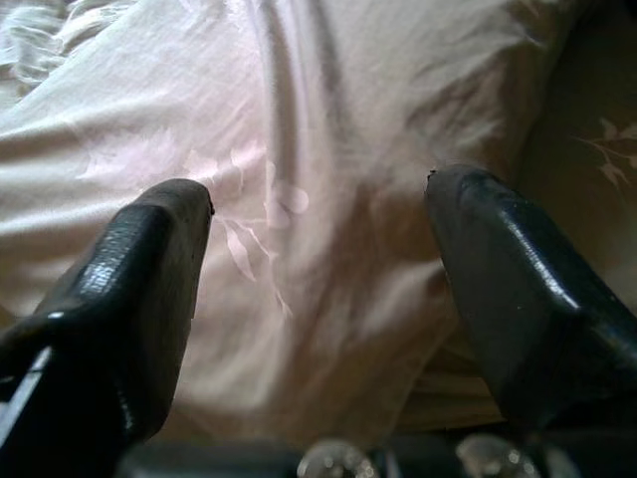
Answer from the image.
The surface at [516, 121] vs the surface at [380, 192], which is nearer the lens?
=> the surface at [380, 192]
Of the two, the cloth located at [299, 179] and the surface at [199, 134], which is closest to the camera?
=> the cloth located at [299, 179]
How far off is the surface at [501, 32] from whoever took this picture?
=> approx. 239 mm
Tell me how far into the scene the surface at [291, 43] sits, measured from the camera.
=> approx. 264 mm
